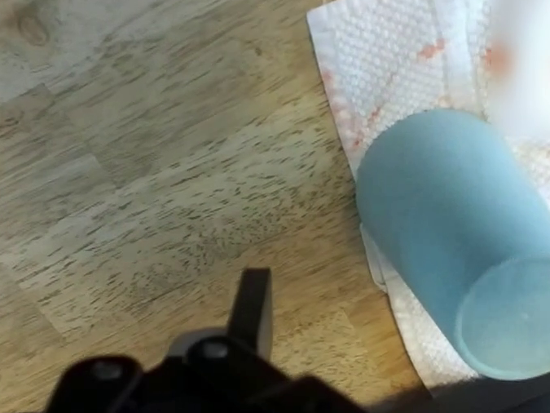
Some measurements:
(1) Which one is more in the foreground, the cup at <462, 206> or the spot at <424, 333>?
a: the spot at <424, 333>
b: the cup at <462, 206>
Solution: b
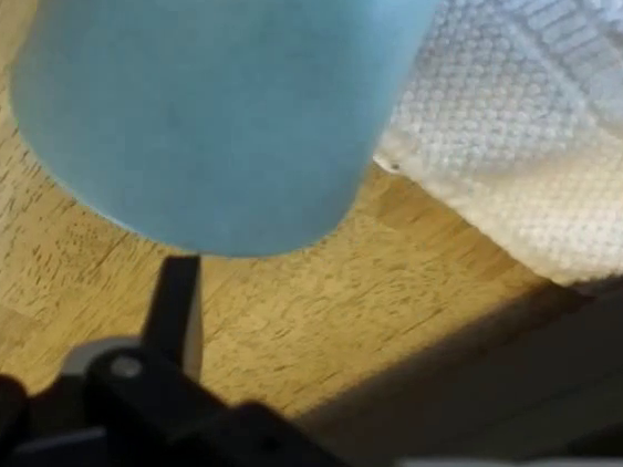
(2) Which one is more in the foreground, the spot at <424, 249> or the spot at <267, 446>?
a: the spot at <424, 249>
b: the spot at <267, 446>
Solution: b
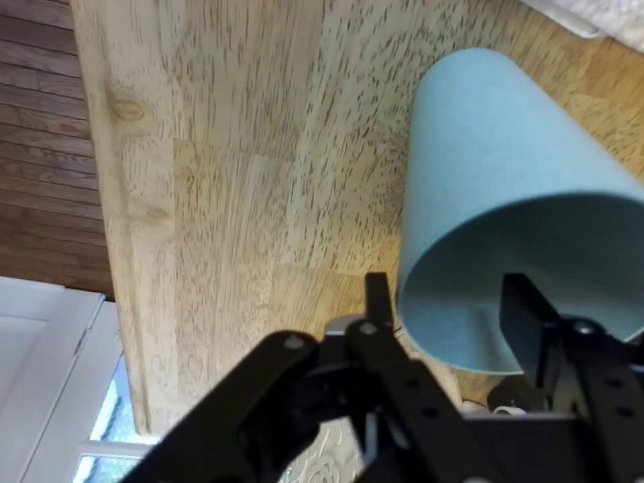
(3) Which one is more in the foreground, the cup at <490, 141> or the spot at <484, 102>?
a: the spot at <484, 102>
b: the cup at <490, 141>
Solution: b
